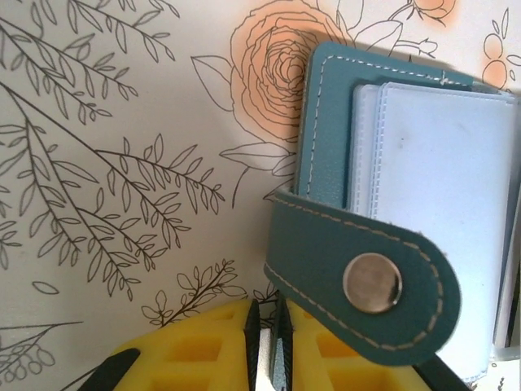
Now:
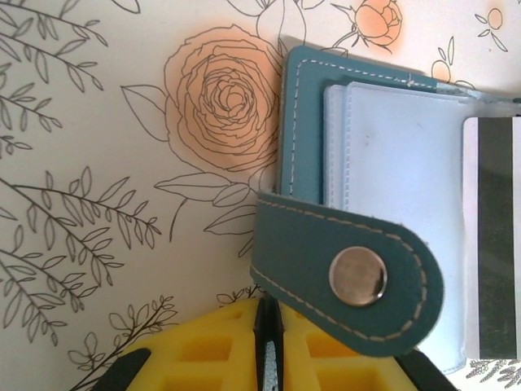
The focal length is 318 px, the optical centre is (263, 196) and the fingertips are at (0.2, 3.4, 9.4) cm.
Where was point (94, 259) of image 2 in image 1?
[165, 222]
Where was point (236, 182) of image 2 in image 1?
[294, 152]
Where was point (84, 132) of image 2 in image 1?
[157, 100]
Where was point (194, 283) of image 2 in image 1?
[253, 249]
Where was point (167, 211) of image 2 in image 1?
[230, 178]
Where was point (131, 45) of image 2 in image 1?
[201, 16]
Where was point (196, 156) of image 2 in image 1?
[258, 126]
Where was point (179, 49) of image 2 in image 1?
[244, 20]
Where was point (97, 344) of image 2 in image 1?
[166, 302]
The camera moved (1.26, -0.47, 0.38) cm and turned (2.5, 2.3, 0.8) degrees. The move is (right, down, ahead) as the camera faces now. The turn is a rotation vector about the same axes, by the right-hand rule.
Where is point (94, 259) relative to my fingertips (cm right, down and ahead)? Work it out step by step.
Same point in image 1: (165, 222)
Lens distortion: small
With the camera's turn undone = (165, 222) rotated by (-2.5, -2.3, -0.8) degrees = (151, 238)
Disparity in x = 151 - 94 = 57 px
Pixels from centre = 151 - 263 = -112 px
Depth = (focal length * move right - pixels from centre * move ahead) / disparity = (318 * 1.26 - (-112) * 0.38) / 57 = (400.68 - (-42.56)) / 57 = 443.24 / 57 = 7.8 cm
Right of the camera = (x - centre x) * depth / focal length = (94 - 263) * 7.8 / 318 = -4.1 cm
Down from the camera = (y - centre y) * depth / focal length = (259 - 196) * 7.8 / 318 = 1.5 cm
Offset = (right, down, depth) - fingertips = (-4.1, 1.5, 7.8) - (0.2, 3.4, 9.4) = (-4.3, -1.9, -1.6) cm
Is that point where the fingertips would close? no
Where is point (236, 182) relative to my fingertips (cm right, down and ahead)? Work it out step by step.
Same point in image 1: (294, 152)
Lens distortion: small
With the camera's turn undone = (294, 152) rotated by (-2.5, -2.3, -0.8) degrees = (281, 166)
Disparity in x = 281 - 236 = 45 px
Pixels from centre = 281 - 263 = 18 px
Depth = (focal length * move right - pixels from centre * move ahead) / disparity = (318 * 1.26 - 18 * 0.38) / 45 = (400.68 - 6.84) / 45 = 393.84 / 45 = 8.8 cm
Right of the camera = (x - centre x) * depth / focal length = (236 - 263) * 8.8 / 318 = -0.7 cm
Down from the camera = (y - centre y) * depth / focal length = (182 - 196) * 8.8 / 318 = -0.4 cm
Offset = (right, down, depth) - fingertips = (-0.7, -0.4, 8.8) - (0.2, 3.4, 9.4) = (-0.9, -3.8, -0.6) cm
Is that point where the fingertips would close? no
